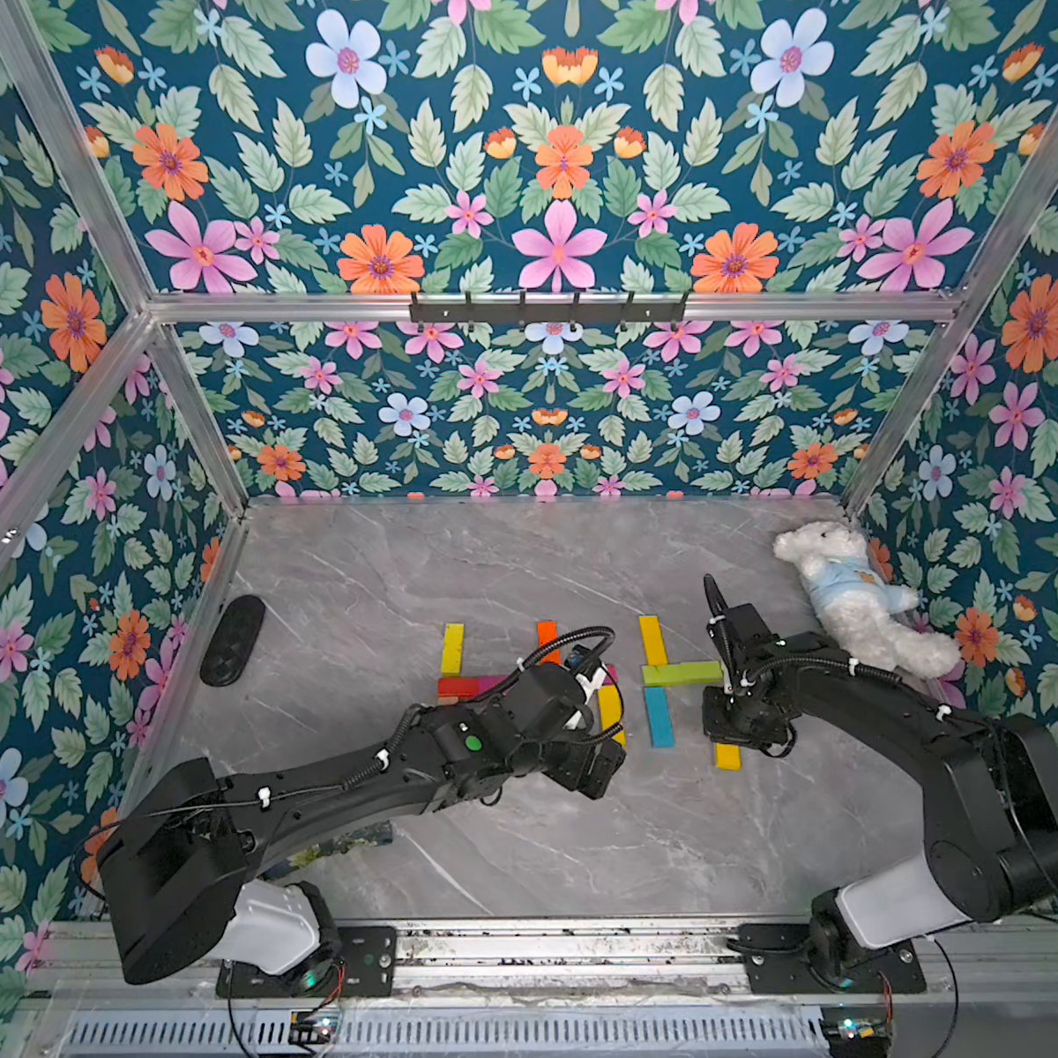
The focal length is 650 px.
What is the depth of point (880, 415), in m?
1.12
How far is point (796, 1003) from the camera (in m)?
0.72
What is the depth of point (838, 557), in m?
1.02
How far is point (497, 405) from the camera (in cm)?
110.7
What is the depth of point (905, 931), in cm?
57.6
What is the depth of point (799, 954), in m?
0.75
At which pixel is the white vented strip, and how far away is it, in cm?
(790, 1025), 71.3 cm
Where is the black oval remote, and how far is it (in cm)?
(234, 642), 99.5 cm
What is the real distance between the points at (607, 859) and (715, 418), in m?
0.74
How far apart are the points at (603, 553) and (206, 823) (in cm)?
80.6
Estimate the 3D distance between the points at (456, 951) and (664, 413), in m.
0.87
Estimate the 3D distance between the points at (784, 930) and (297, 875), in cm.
59.7
